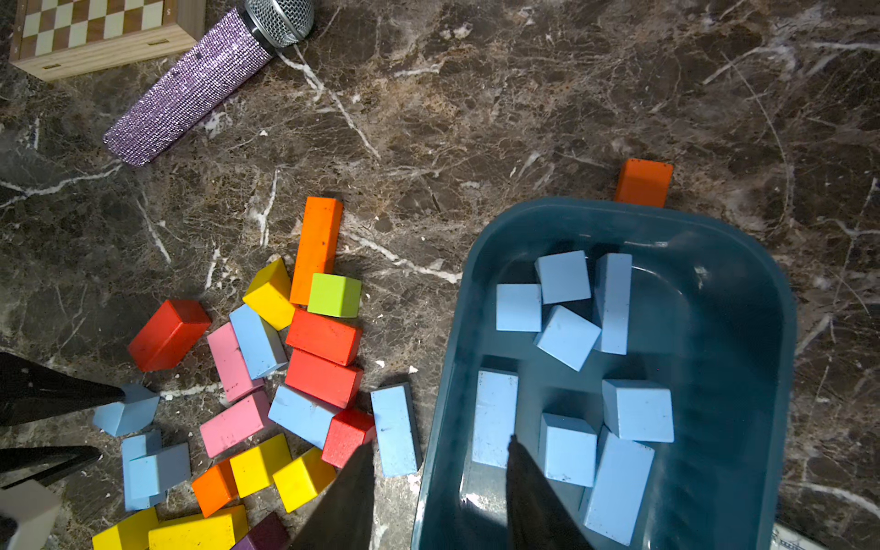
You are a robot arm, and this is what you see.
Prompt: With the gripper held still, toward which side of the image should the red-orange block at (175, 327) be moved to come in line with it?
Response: right

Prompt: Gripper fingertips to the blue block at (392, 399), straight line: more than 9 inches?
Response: no

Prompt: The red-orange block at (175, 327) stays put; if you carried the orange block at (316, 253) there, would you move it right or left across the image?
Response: left

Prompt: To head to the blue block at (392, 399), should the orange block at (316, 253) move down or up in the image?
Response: down

